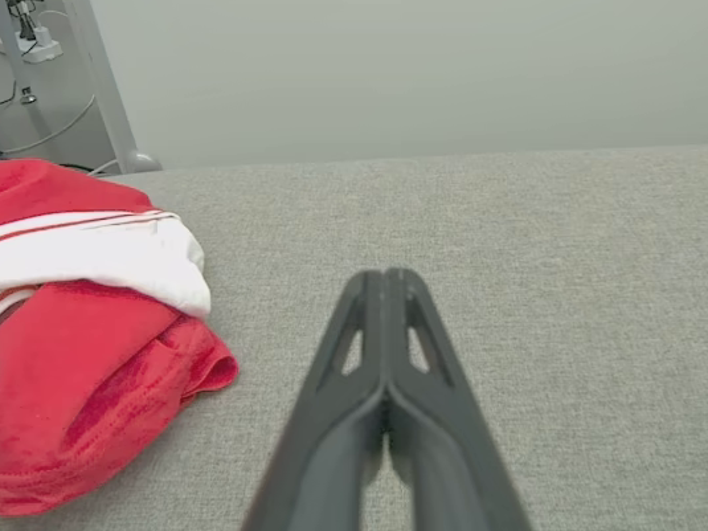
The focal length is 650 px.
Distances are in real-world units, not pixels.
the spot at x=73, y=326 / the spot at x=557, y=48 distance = 0.540 meters.
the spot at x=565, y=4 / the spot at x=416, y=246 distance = 0.375 meters.
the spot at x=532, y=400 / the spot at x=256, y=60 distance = 0.506 meters.
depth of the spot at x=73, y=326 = 0.252 meters.
